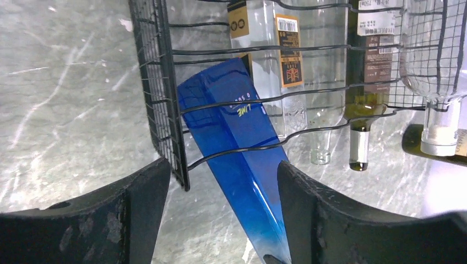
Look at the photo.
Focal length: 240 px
Right now, the blue bottle is seven centimetres from the gripper tips.
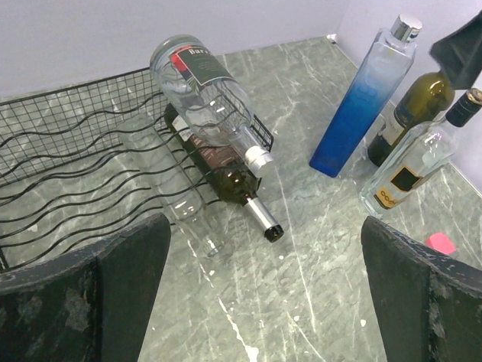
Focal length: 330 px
Right now, the dark wine bottle seen at (232, 181) is thirty-seven centimetres from the gripper tips.
